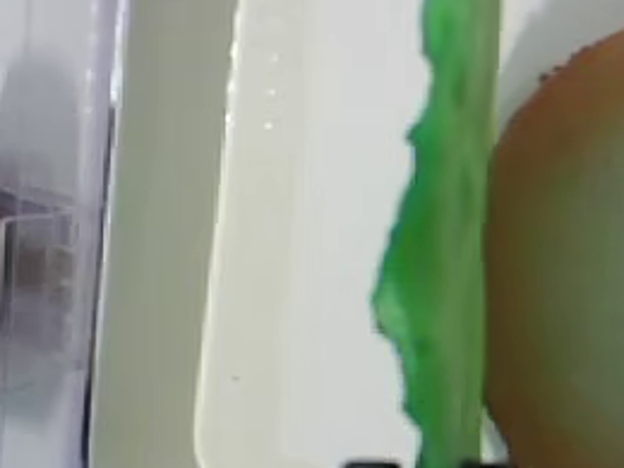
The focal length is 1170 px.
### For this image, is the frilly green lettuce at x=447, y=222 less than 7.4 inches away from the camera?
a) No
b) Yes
b

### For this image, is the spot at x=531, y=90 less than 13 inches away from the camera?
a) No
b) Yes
b

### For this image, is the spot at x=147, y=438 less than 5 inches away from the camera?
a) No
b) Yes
a

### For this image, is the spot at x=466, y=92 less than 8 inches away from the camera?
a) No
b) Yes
b

